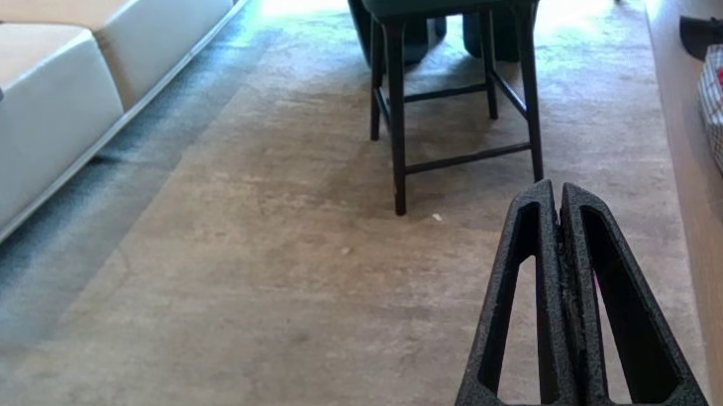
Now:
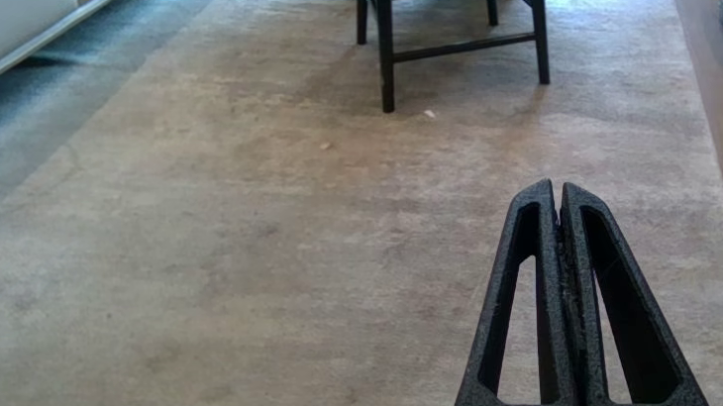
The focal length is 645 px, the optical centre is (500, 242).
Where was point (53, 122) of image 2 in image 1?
[105, 224]
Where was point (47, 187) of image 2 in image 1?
[105, 293]
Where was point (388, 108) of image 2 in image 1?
[400, 211]
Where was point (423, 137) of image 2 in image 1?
[431, 241]
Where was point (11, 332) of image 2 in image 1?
out of view
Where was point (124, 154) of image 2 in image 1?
[170, 259]
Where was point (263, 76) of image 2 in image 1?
[288, 176]
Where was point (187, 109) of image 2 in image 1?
[222, 211]
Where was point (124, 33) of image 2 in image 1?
[160, 127]
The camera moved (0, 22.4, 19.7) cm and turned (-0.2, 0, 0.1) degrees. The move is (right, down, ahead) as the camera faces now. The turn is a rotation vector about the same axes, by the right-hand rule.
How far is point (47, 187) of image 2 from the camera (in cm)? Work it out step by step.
Same point in image 1: (105, 293)
Lens distortion: small
Corrected for the turn = (105, 293) rotated by (0.2, 0, -0.1) degrees = (105, 291)
Shift in y = 291 − 187 = 104 px
Pixels from centre = 291 − 242 = 49 px
Depth = (focal length × move down − pixels from centre × move ahead) / shift = (645 × 22.4 − 49 × 19.7) / 104 = (14448 − 965.3) / 104 = 13482.7 / 104 = 129.6 cm
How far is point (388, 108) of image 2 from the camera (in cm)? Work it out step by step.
Same point in image 1: (400, 211)
Lens distortion: small
Corrected for the turn = (400, 211) rotated by (0.2, 0, -0.1) degrees = (400, 209)
Shift in y = 209 − 108 = 101 px
Pixels from centre = 209 − 242 = -33 px
Depth = (focal length × move down − pixels from centre × move ahead) / shift = (645 × 22.4 − (-33) × 19.7) / 101 = (14448 − (-650.1)) / 101 = 15098.1 / 101 = 149.5 cm
